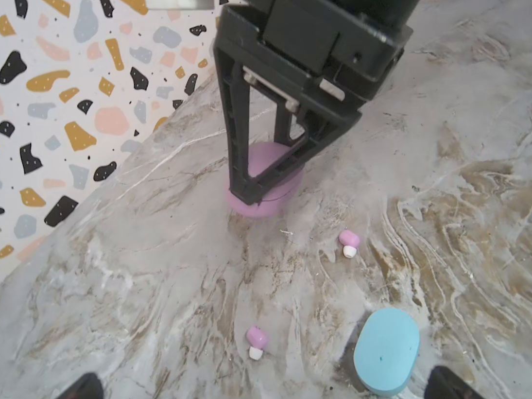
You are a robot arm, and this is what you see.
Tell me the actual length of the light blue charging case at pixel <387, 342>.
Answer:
~5.9 cm
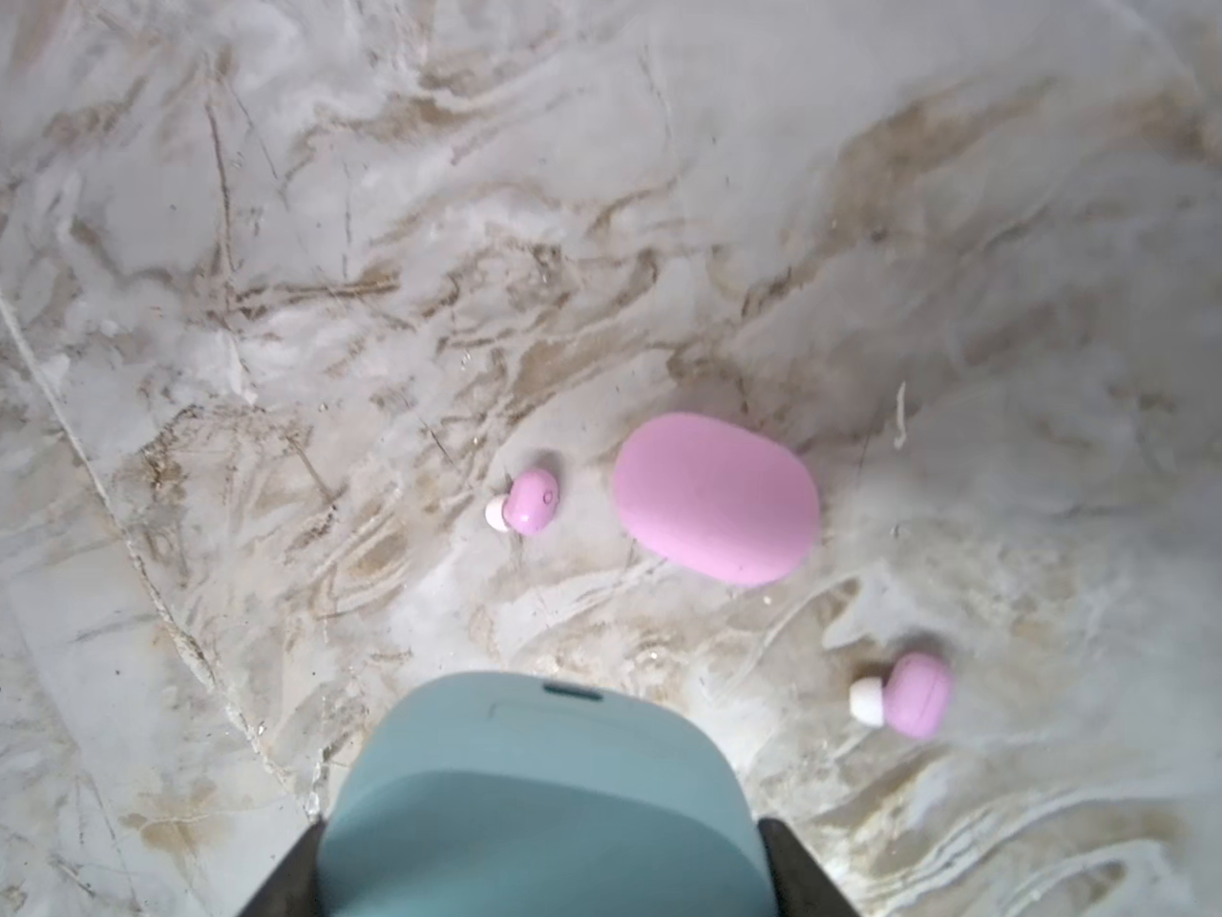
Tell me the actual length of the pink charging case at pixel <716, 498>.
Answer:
~5.9 cm
